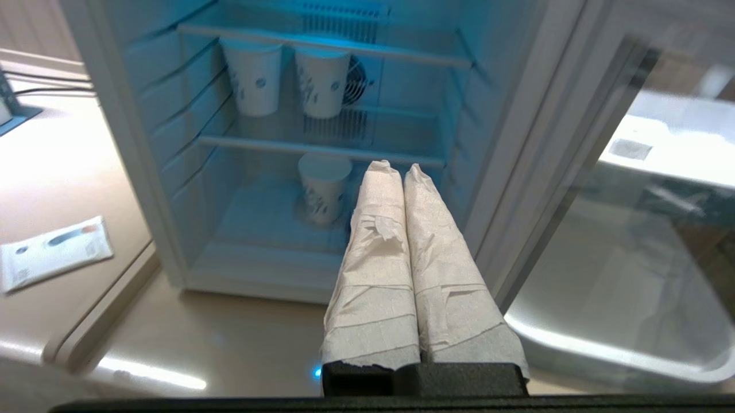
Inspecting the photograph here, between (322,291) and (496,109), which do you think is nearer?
(496,109)

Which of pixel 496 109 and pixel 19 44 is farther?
pixel 19 44

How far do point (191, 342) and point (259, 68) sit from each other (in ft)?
1.14

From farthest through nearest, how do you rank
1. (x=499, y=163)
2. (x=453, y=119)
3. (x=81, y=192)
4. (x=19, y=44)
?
(x=19, y=44) → (x=81, y=192) → (x=453, y=119) → (x=499, y=163)

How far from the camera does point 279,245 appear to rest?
0.52 metres

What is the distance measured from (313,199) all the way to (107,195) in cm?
38.6

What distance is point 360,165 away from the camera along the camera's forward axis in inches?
20.27

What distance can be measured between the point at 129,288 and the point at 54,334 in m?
0.09

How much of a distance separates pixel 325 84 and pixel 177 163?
0.644 ft

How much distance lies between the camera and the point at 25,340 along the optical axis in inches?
17.53

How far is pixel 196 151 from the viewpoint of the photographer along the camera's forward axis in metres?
0.44

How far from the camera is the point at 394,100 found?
1.762 feet

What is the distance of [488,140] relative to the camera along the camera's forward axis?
1.068 feet

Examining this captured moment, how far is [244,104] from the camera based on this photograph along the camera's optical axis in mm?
478

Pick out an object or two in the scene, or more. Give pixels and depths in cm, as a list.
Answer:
- open fridge (143, 143): 35.1 cm
- door (550, 172): 24.9 cm

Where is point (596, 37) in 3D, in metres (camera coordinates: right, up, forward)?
(0.126, 0.096, 0.206)

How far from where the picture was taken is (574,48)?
21.6 cm

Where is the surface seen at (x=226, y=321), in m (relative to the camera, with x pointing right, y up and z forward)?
(-0.186, -0.146, 0.489)
